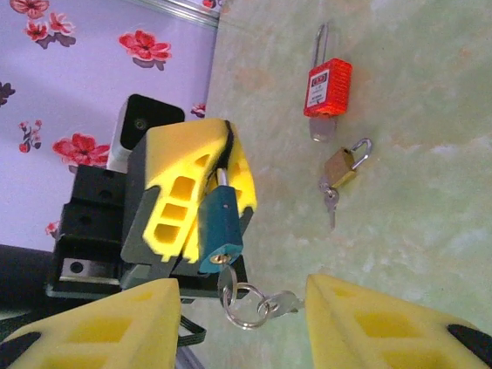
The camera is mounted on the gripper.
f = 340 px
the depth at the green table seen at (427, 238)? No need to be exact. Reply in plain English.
The depth of the green table seen at (427, 238) is 20 cm.
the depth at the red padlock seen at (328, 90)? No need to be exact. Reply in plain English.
The depth of the red padlock seen at (328, 90) is 29 cm.
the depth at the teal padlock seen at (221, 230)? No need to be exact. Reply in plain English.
The depth of the teal padlock seen at (221, 230) is 12 cm.
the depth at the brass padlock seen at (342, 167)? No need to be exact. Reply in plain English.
The depth of the brass padlock seen at (342, 167) is 27 cm.
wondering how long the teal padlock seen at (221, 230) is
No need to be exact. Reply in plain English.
Taking its longest dimension, the teal padlock seen at (221, 230) measures about 4 cm.
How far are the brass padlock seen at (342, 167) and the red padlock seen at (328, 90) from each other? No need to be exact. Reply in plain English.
The brass padlock seen at (342, 167) and the red padlock seen at (328, 90) are 7 cm apart.
